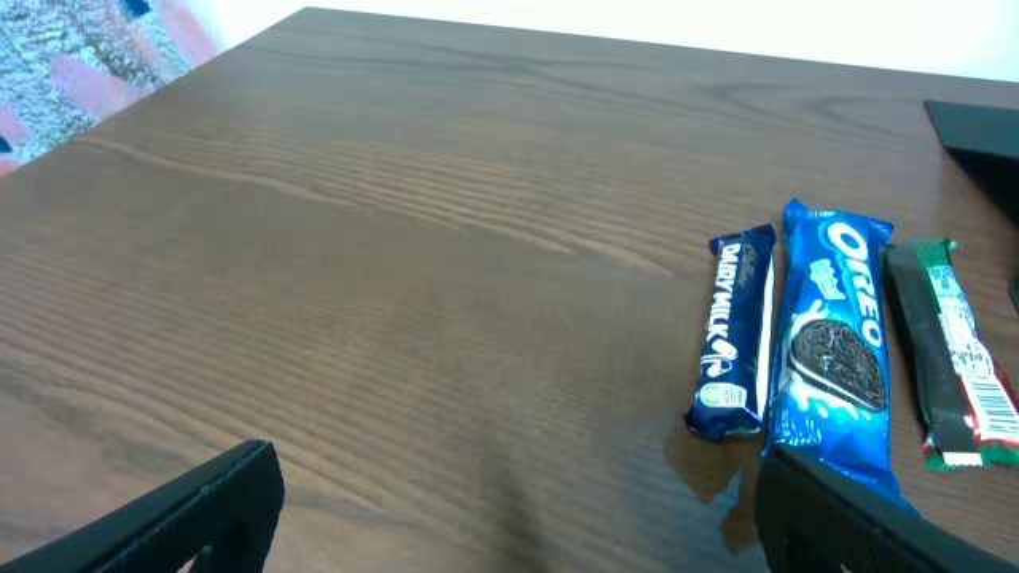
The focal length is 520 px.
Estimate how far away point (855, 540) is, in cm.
6.7
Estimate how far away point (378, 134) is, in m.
0.435
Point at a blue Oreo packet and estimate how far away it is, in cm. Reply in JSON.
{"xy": [830, 413], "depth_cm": 20.1}
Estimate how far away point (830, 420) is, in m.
0.199
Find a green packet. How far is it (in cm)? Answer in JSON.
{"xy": [964, 389], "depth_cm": 22.5}
